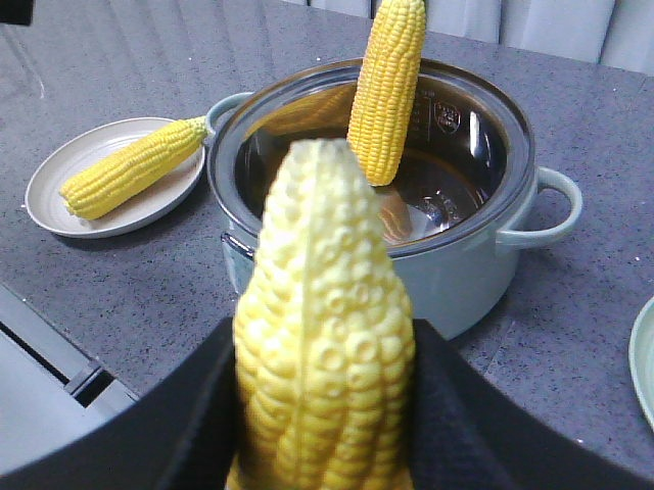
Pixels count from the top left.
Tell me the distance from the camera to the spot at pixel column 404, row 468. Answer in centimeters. 10.1 cm.
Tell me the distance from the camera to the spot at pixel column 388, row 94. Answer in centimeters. 37.9 cm.
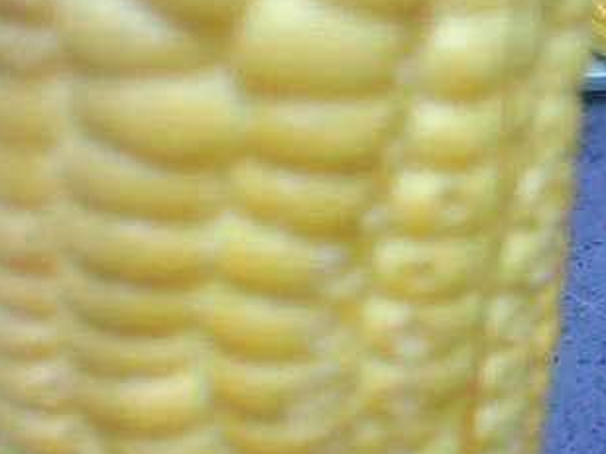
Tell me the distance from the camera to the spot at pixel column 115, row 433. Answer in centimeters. 6.8 cm.
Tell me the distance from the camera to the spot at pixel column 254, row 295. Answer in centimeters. 6.3 cm.
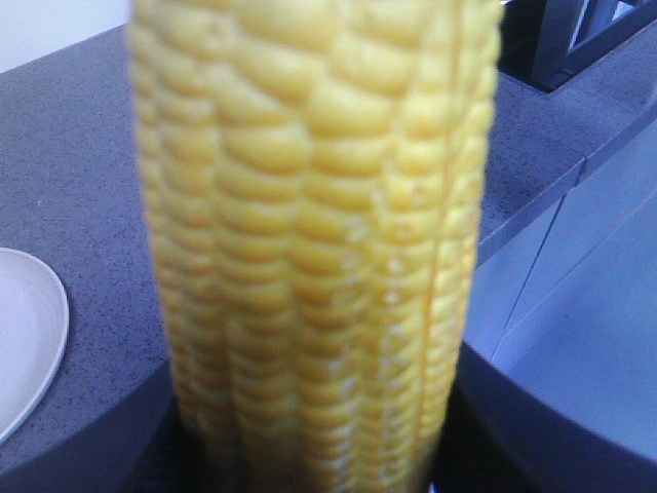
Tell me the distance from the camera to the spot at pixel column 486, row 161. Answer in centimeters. 55.7 cm.
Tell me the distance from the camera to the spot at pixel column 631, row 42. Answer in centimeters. 75.2 cm.
